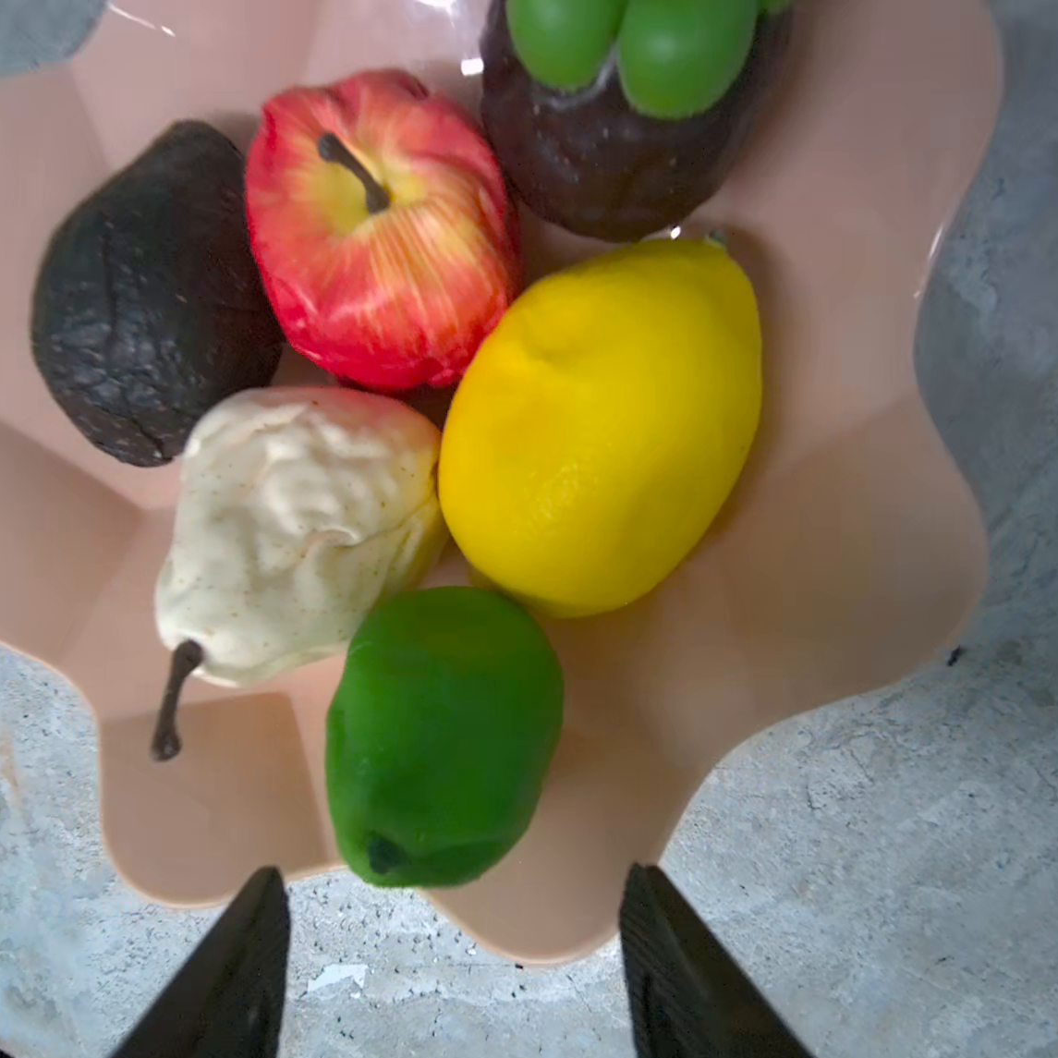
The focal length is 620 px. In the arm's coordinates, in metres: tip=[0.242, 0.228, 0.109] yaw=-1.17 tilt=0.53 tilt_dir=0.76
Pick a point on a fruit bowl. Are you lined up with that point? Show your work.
Fruit bowl: at (0, 538)
Spot straight below the gripper: (462, 857)
Offset right in the picture ≈ -0.131 m
Offset up in the picture ≈ 0.053 m
Picture right, in the arm's axes = (cos(yaw), sin(yaw)) = (cos(-1.17), sin(-1.17)) = (0.390, -0.921)
Picture up, in the arm's axes = (-sin(yaw), cos(yaw)) = (0.921, 0.390)
Move = offset right × picture right + offset up × picture up = -0.131 × (0.390, -0.921) + 0.053 × (0.921, 0.390) = (-0.002, 0.141) m
New position = tip + move = (0.242, 0.228) + (-0.002, 0.141) = (0.240, 0.369) m
Length of the move = √((-0.002)² + 0.141²) = 0.141 m
Lined up (within 0.02 m)? 0.141 ≥ 0.02, so no
